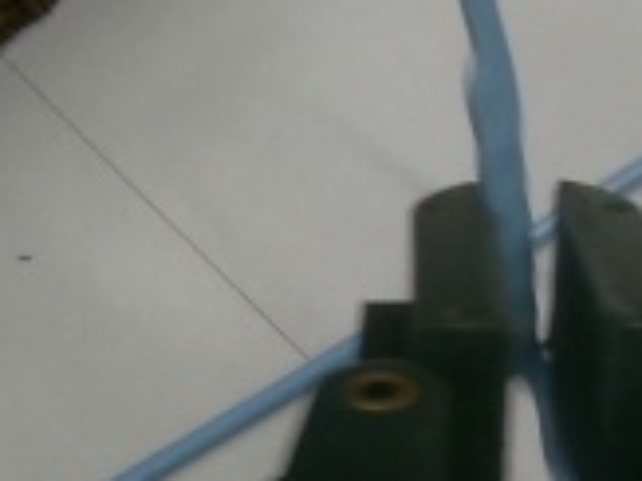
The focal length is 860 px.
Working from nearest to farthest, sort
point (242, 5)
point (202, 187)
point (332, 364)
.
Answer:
point (332, 364) → point (202, 187) → point (242, 5)

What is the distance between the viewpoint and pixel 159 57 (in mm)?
242

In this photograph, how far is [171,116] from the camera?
233mm

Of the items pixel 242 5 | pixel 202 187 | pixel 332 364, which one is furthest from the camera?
pixel 242 5

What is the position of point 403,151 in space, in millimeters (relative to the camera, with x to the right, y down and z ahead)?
(21, -22, 211)

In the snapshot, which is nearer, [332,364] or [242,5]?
[332,364]

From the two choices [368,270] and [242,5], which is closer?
[368,270]

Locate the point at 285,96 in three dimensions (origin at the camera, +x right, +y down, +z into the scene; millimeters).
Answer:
(-8, -38, 227)

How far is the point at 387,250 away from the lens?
201mm

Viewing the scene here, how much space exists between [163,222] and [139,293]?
19 mm

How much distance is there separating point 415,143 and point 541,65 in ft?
0.126

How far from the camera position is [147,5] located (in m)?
0.252

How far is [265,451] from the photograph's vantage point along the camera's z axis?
188 mm

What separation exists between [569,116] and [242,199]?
0.083 meters

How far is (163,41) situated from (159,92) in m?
0.018

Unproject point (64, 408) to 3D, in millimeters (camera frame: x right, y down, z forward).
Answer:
(-57, 38, 204)

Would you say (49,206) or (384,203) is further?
(49,206)

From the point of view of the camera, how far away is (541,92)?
0.208 m

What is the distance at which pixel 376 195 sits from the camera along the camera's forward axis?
0.208 metres

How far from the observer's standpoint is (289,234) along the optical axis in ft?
0.685

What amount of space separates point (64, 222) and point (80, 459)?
6.1cm

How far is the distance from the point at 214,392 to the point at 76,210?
6.4 centimetres

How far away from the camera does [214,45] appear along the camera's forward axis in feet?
0.787
